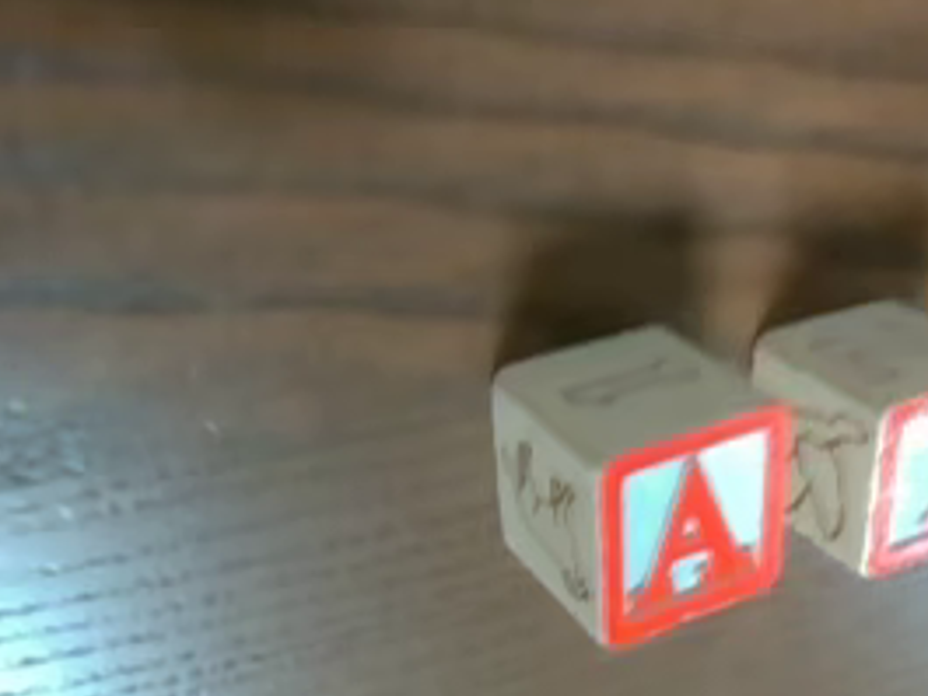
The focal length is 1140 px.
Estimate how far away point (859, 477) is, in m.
0.165
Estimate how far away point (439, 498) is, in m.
0.166
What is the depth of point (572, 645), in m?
0.192
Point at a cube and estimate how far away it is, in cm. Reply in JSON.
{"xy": [639, 431], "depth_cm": 14.3}
